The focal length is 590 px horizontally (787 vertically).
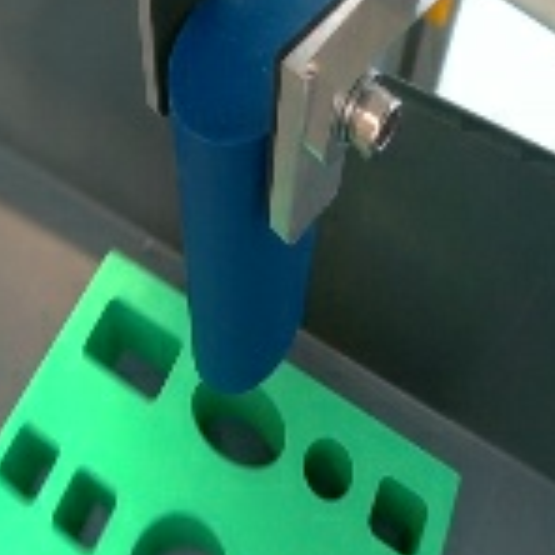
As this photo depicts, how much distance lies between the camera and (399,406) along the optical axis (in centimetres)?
39.6

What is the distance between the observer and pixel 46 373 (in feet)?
1.084

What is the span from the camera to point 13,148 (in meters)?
0.457

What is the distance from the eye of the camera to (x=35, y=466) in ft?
1.114

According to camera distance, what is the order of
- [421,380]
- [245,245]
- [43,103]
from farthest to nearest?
[43,103] > [421,380] > [245,245]

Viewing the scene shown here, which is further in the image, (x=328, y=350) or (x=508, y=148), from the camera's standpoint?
(x=328, y=350)

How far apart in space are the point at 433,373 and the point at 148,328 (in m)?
0.182

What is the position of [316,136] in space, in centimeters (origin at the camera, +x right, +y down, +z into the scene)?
(0.8, -2.1, 11.5)

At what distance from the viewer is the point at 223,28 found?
13.7 cm

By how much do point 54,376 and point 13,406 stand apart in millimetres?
64

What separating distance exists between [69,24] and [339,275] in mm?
220

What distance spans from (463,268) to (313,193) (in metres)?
0.235

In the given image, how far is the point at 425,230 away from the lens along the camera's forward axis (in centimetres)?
34.4

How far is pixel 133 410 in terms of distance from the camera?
32.7 cm

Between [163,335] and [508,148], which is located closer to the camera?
[508,148]

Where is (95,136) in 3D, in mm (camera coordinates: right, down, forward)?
(-133, -77, 415)

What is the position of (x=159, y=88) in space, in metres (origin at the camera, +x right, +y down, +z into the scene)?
(-0.029, -0.035, 0.142)

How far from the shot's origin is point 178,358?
1.122 ft

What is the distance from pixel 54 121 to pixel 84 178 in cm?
3.9

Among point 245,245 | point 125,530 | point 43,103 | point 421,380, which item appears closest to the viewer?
point 245,245

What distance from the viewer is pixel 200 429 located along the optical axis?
0.367 metres

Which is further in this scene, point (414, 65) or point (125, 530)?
point (414, 65)

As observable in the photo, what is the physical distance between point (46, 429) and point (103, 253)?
134mm
